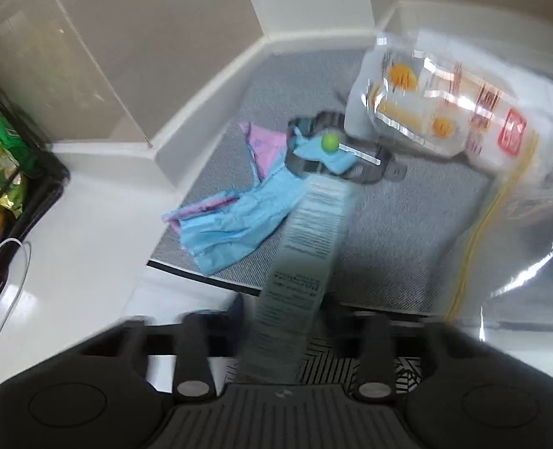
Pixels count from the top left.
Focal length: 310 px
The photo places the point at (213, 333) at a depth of 9 cm.
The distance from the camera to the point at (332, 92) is 27 cm.
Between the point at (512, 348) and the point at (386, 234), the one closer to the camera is the point at (512, 348).
